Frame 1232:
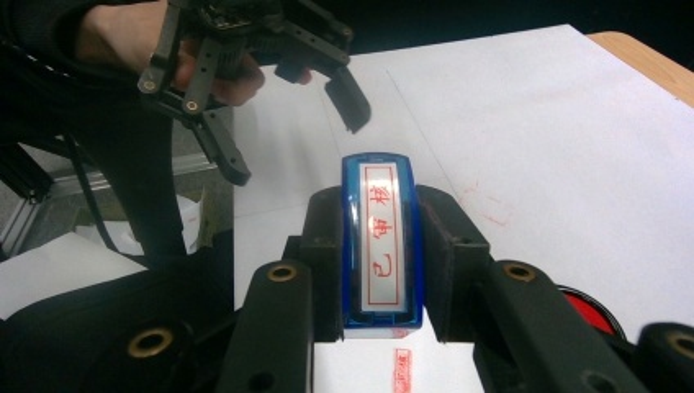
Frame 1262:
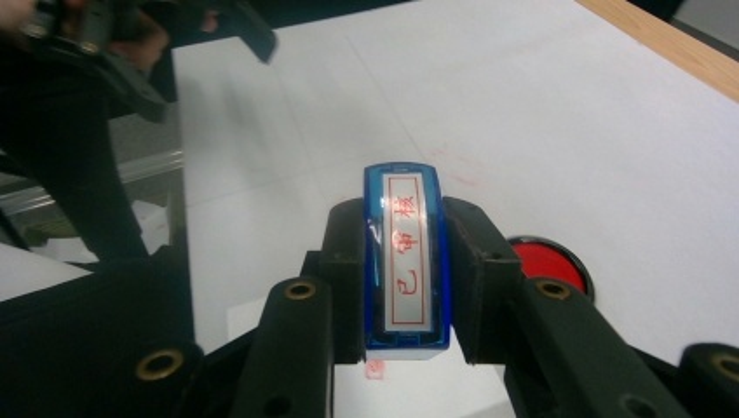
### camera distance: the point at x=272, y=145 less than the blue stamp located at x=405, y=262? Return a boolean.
false

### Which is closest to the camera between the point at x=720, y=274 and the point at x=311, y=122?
The closer one is the point at x=720, y=274.

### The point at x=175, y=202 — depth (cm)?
Estimated at 109.6 centimetres.

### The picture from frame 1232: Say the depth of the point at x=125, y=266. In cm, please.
Looks like 30.1 centimetres.

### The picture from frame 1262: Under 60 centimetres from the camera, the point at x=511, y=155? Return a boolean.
true

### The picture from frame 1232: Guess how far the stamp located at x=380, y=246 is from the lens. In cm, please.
Approximately 8.6 centimetres.

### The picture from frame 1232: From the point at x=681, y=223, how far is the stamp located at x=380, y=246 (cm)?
Around 33.8 centimetres.

